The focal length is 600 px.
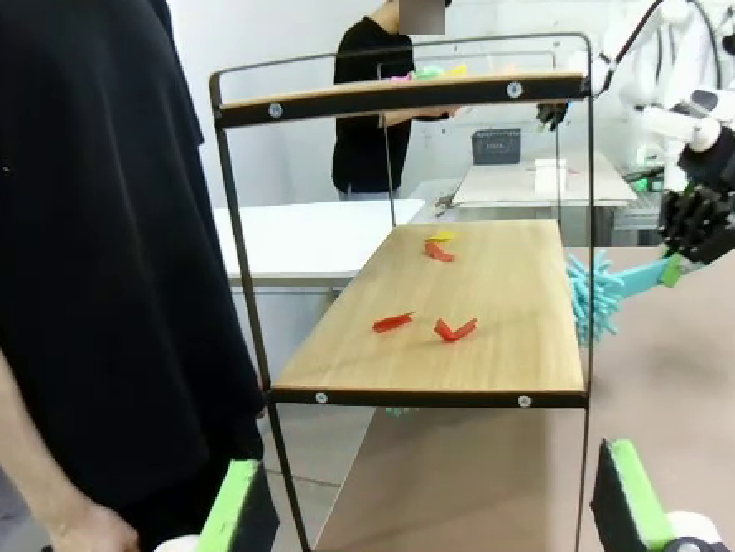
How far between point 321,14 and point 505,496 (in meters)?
3.288

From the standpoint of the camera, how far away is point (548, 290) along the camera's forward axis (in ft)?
1.567

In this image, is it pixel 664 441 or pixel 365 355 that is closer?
pixel 365 355

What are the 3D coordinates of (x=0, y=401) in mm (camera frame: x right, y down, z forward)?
(-306, 100, 426)

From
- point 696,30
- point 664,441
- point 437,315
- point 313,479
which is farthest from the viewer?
point 313,479

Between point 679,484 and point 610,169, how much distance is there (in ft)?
6.323

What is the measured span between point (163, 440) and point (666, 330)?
63.4cm

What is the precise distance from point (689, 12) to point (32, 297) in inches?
76.73

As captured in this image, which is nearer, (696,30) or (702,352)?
(702,352)

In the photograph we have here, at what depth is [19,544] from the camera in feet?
3.082

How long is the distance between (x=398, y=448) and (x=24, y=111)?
0.460m

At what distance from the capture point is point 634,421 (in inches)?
21.64

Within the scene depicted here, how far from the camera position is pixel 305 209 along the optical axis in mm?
1679

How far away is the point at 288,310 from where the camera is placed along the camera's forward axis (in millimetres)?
2314

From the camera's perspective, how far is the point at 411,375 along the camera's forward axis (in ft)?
1.235

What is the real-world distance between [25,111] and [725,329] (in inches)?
33.12

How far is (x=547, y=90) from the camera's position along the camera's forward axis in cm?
27.8

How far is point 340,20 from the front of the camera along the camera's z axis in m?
3.357

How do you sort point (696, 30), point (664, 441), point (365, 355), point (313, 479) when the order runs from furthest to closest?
point (313, 479) > point (696, 30) > point (664, 441) > point (365, 355)

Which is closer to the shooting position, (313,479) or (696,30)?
(696,30)

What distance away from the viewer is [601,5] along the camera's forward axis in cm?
300.2

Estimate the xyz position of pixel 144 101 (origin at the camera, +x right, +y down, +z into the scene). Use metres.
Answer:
(-0.229, -0.179, 0.569)

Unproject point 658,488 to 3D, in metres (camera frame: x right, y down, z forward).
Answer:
(0.250, 0.182, 0.451)
